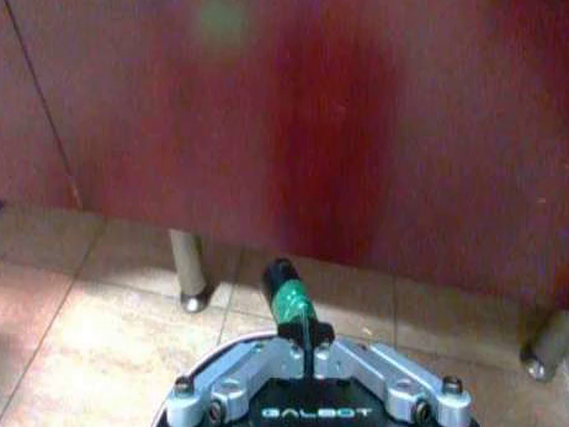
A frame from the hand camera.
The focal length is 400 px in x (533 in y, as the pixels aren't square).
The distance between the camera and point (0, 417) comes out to 61.7 cm.
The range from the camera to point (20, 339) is 69.2 cm.
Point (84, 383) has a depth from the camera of 65.4 cm.
